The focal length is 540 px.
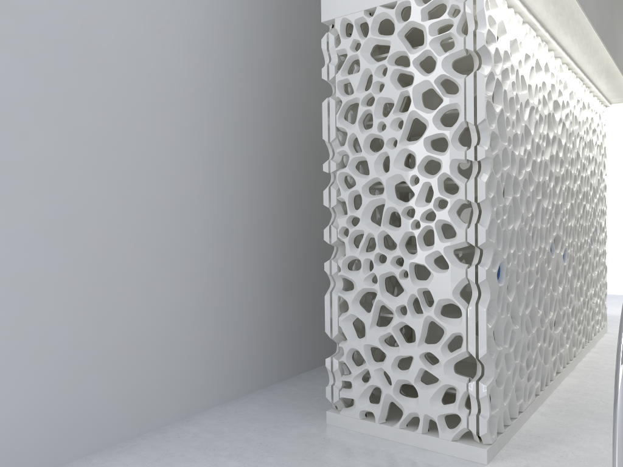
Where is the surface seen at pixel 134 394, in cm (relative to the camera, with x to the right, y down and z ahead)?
(-131, 119, 398)

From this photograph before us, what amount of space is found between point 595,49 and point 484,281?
3019 mm

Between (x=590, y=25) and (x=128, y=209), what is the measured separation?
397 centimetres

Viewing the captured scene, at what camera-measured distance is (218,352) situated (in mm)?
4665

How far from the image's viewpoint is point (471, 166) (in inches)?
174

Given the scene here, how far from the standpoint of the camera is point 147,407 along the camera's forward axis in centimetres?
408

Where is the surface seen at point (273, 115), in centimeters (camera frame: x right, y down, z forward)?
(-37, -115, 525)

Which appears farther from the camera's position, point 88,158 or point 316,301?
point 316,301

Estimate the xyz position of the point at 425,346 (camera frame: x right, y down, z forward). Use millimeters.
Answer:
(789, 780, 3730)

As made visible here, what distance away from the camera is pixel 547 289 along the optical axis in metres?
4.83

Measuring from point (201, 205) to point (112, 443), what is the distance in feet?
6.30

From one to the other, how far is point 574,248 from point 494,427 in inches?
112

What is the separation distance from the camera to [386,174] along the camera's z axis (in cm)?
384

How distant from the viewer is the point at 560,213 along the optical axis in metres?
5.15

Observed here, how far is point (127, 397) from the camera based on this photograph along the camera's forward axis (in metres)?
3.94

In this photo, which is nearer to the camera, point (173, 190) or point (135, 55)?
point (135, 55)

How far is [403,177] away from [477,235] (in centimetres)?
65

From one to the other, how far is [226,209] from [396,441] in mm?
2344

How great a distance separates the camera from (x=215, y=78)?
4628mm

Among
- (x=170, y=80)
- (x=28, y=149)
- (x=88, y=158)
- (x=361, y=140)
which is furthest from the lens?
(x=170, y=80)

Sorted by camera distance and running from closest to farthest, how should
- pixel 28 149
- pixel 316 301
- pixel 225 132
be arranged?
pixel 28 149 < pixel 225 132 < pixel 316 301

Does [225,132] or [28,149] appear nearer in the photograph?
[28,149]

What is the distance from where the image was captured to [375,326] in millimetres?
3974
